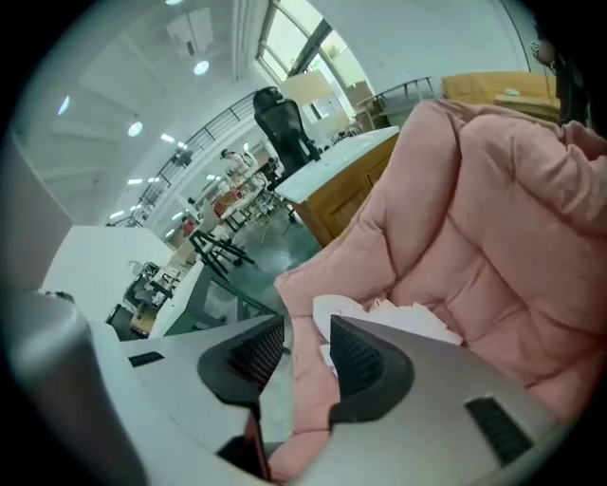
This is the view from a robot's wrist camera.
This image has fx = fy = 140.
Quick check: how far is the point at (235, 281) from the point at (247, 284)?
A) 0.59 m B) 0.27 m C) 0.40 m D) 0.18 m
Answer: B
Quick check: how far is the point at (260, 246) from the point at (403, 299)?
A) 4.02 m B) 1.09 m C) 2.60 m D) 1.68 m
Answer: D
Quick check: how far is the point at (266, 273) from the point at (429, 163)?
A) 0.51 m B) 1.35 m C) 0.83 m
Answer: B
